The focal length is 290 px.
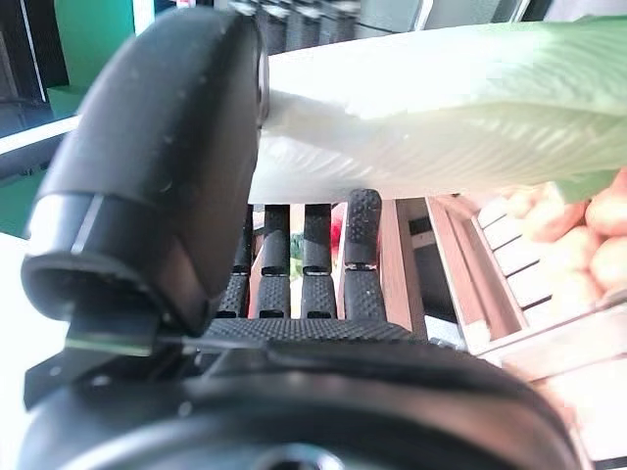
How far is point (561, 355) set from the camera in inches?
12.14

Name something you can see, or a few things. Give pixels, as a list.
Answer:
- cabbage [441, 107]
